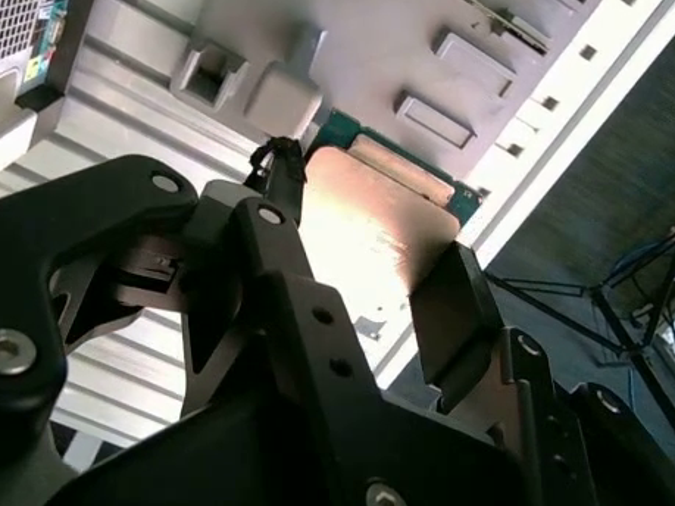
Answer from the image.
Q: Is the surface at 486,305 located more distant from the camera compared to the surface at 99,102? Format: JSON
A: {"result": false}
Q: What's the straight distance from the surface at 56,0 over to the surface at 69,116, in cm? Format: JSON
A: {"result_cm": 9.4}
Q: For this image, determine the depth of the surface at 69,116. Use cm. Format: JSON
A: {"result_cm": 42.0}
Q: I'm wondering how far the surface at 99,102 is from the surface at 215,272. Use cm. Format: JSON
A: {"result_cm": 35.6}
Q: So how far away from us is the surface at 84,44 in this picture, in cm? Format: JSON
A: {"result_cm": 39.5}
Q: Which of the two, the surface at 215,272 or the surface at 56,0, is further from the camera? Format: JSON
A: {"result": "surface at 56,0"}
